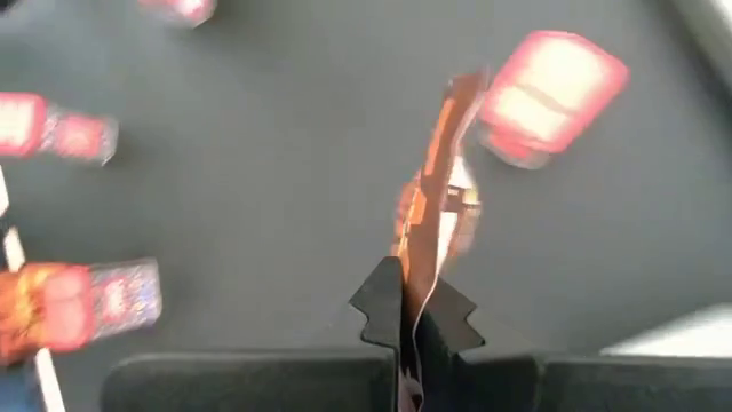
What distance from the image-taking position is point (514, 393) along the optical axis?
0.039 meters

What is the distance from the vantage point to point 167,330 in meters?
0.388

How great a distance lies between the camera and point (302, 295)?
34.8cm

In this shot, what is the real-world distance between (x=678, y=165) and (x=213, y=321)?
42.6cm

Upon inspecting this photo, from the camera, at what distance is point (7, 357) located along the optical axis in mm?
302

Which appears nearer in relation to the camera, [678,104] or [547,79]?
[547,79]

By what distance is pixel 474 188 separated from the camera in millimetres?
310

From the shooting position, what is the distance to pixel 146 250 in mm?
401

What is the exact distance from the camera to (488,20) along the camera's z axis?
0.312 m

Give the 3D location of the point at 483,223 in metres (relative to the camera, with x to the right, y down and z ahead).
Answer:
(0.095, 0.013, 0.307)

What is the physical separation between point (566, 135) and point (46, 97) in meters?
0.573

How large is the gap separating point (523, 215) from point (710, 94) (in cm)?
15.6

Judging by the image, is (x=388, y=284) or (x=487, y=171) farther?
(x=487, y=171)

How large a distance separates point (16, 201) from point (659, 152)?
2.248 feet

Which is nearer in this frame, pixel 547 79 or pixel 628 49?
pixel 547 79

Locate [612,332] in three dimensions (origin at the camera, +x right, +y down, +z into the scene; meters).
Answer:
(0.185, 0.095, 0.279)

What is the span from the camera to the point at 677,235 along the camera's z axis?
0.270m
